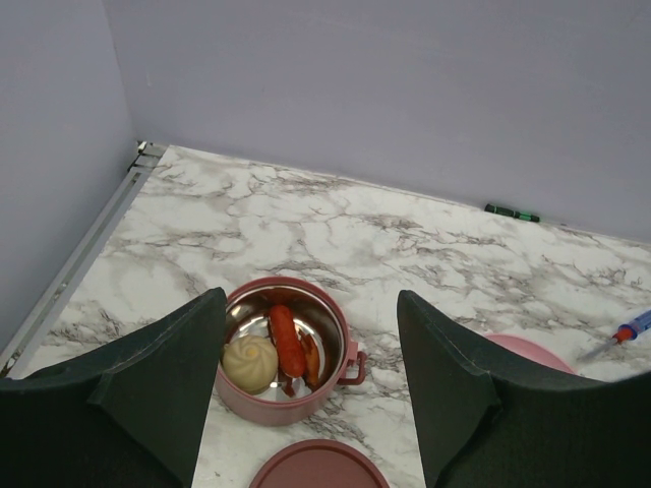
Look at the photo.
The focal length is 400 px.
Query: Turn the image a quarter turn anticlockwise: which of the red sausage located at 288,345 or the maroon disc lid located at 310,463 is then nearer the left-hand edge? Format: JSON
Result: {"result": "the red sausage"}
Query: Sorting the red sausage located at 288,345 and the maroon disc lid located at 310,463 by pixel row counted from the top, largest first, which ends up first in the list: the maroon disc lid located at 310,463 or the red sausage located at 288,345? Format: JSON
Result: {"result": "the maroon disc lid"}
